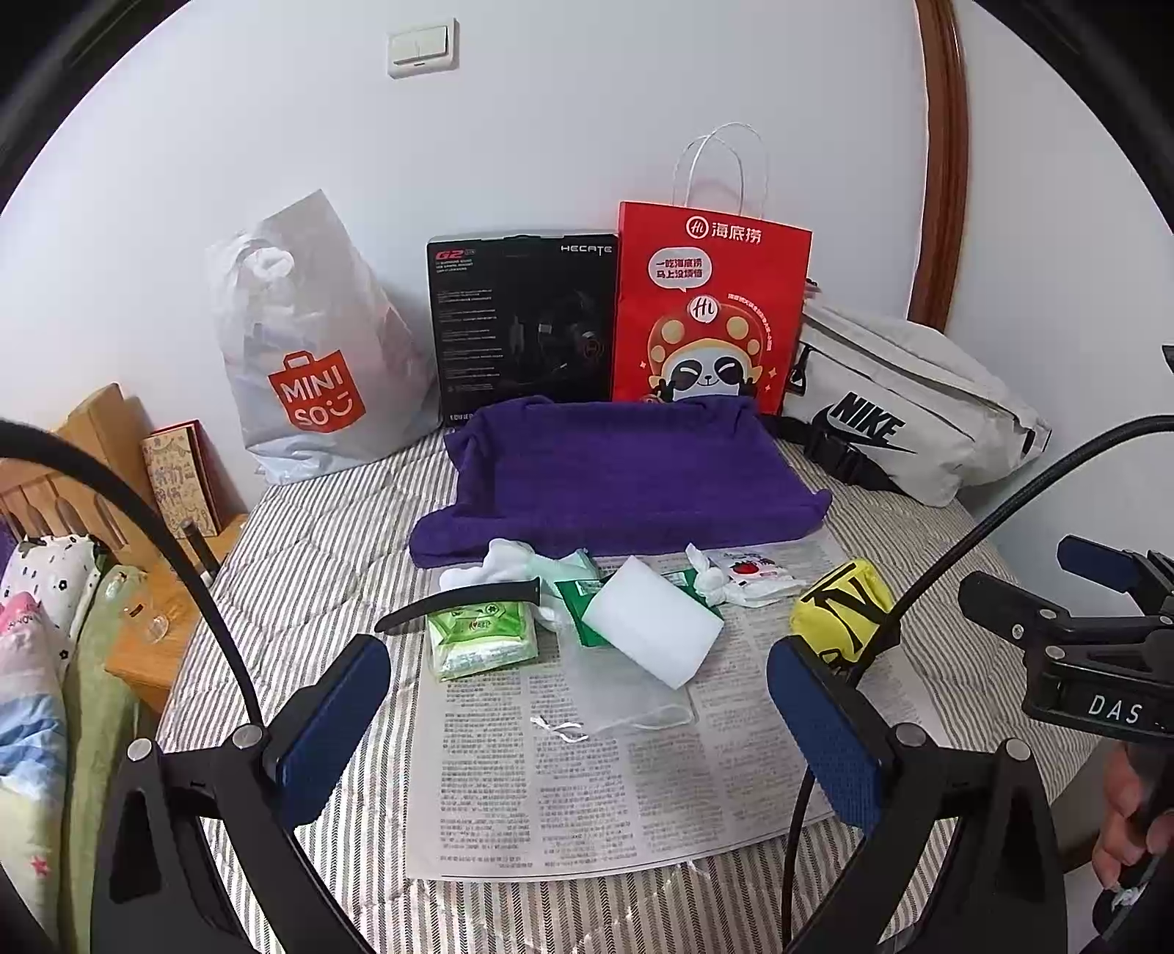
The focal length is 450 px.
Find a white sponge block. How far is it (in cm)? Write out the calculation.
Pixel: (642, 614)
Opposite edges: (628, 657), (677, 589)
Span in the image = √((677 - 628)² + (657 - 589)²) = 84 px
Actual span ≈ 5.5 cm
Depth = focal length × actual span / span in the image = 450 × 5.5 / 84 = 29.5 cm
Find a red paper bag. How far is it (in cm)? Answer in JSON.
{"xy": [711, 286], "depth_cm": 46.0}
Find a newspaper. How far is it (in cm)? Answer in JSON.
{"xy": [507, 800], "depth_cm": 22.3}
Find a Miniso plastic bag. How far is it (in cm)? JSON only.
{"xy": [328, 372], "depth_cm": 37.8}
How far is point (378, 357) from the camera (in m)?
0.412
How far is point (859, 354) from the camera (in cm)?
45.5
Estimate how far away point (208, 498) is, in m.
0.615
